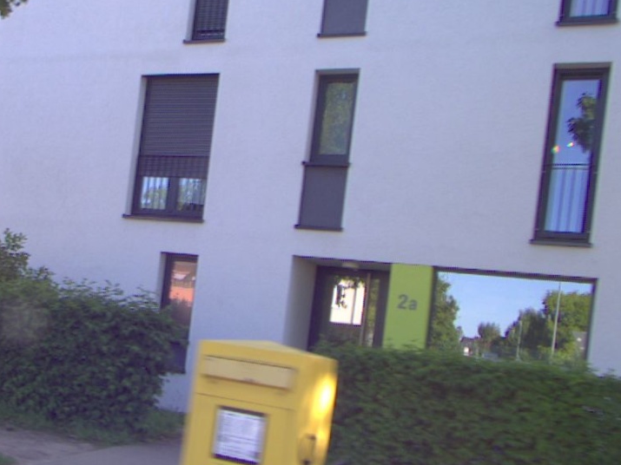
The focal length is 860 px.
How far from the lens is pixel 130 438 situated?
29.2 ft

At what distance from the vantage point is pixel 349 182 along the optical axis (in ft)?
43.4

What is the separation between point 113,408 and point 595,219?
687cm

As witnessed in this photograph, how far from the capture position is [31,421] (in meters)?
9.21

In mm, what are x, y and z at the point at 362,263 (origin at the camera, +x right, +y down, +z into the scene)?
(726, 462, 13337)

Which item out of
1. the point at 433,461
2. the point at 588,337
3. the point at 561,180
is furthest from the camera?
the point at 561,180

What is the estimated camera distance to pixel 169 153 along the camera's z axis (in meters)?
14.4

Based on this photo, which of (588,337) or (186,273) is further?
(186,273)

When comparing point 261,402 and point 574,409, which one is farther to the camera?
point 574,409

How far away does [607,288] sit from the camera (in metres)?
12.1

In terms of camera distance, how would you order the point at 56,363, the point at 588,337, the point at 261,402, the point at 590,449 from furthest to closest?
the point at 588,337, the point at 56,363, the point at 590,449, the point at 261,402

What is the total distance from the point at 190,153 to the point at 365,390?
705 cm

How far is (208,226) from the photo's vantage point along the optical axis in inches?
543

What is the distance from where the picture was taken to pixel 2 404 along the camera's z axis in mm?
9458

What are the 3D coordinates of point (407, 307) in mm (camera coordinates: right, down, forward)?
(1332, 1052, 12751)

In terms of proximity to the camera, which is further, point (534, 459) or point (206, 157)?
point (206, 157)

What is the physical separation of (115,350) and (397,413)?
303cm

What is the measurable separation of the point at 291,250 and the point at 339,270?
137cm

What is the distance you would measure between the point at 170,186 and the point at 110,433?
5.94m

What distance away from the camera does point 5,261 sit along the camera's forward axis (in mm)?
11931

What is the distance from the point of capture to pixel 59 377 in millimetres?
9384

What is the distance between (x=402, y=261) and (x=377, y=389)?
4.82m

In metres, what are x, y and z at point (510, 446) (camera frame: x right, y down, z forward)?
(1.70, 1.82, 7.89)
